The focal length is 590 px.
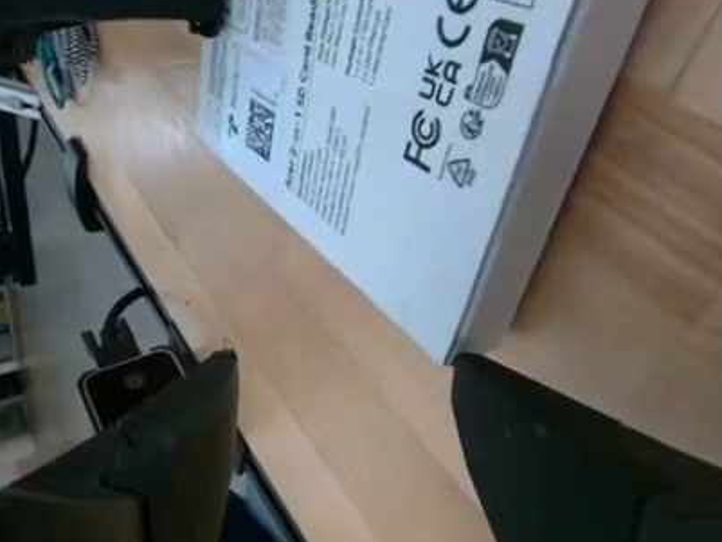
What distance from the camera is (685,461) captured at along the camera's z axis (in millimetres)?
69

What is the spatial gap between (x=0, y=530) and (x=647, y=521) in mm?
57

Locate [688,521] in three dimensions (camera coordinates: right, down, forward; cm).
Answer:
(2.9, 2.2, 5.6)

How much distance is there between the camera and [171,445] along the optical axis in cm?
6.6

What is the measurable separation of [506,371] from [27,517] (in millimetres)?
76

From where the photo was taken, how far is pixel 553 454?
0.076 metres

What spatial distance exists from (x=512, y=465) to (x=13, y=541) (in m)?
0.069

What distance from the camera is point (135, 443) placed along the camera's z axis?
6.6cm

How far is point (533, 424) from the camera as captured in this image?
8.1 centimetres

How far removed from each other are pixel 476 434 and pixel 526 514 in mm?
17

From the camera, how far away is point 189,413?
0.249 feet

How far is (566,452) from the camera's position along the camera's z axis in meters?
0.073

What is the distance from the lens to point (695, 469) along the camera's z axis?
0.221ft

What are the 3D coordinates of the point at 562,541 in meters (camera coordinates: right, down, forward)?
(0.024, 0.033, 0.075)

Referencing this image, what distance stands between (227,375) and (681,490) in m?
0.062

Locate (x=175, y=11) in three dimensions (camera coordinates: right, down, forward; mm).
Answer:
(-58, -80, 176)

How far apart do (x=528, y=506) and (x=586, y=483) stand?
0.015 metres

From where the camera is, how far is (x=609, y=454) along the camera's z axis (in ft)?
0.229
